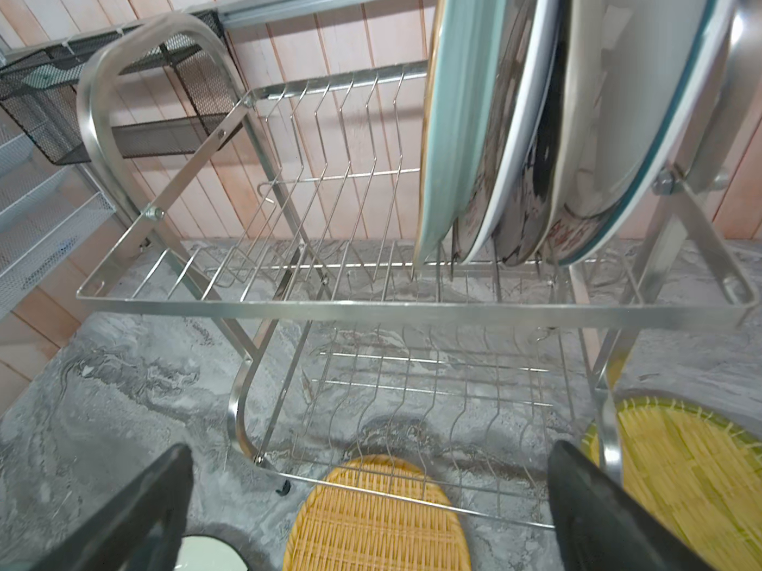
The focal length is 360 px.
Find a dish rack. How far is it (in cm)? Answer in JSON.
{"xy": [420, 363], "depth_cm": 48.9}
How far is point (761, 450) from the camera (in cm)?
33.6
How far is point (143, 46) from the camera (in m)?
0.249
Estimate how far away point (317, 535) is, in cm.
36.8
